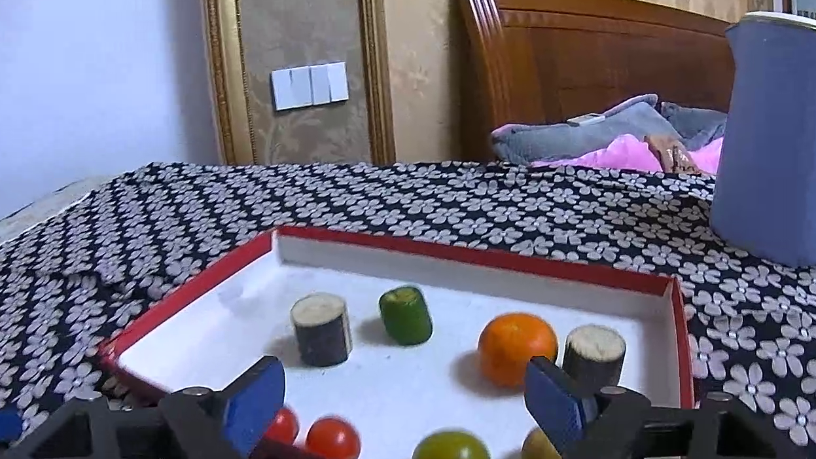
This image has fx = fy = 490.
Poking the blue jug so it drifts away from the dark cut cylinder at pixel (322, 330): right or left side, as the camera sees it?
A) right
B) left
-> B
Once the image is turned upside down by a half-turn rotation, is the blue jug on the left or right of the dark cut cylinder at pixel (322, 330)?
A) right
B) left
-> B
